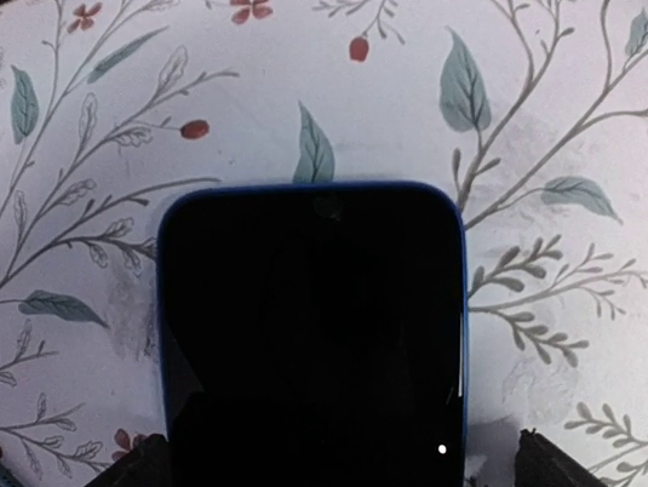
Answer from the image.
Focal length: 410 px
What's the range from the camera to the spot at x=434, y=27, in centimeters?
10.4 centimeters
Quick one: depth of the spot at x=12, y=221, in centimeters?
10.7 centimeters
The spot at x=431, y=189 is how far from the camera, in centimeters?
9.8 centimeters
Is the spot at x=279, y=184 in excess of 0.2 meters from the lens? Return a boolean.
false
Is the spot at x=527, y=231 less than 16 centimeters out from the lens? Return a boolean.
true
